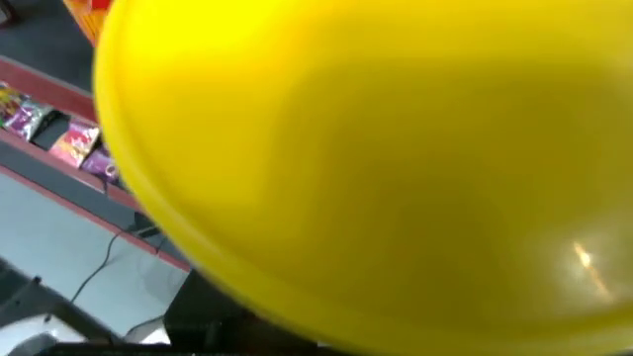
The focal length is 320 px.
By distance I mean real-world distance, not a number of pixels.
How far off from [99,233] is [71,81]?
3.575 ft

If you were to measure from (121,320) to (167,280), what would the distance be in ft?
0.669

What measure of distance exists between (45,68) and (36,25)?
11.9 cm

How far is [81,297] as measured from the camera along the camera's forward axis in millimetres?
1207

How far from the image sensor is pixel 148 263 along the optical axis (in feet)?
4.096

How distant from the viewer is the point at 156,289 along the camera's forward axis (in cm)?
121.2

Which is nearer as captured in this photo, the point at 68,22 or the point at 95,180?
the point at 68,22

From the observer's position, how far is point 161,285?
3.986 feet

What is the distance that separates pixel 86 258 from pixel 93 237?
83mm

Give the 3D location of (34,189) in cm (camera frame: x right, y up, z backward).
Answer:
(-118.7, -4.7, -136.7)

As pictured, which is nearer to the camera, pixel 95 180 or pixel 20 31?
pixel 20 31

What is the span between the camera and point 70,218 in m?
1.334

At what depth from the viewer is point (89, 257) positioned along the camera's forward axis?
126.7 cm

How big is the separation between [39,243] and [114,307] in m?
0.430

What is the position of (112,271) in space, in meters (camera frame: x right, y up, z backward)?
(-0.779, -0.361, -1.245)

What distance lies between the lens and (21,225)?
1.328 m

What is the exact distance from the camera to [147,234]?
1194 mm

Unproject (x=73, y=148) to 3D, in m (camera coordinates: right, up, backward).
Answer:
(-0.644, 0.079, -0.864)

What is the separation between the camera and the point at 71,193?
51.58 inches

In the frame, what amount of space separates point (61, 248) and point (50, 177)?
301mm
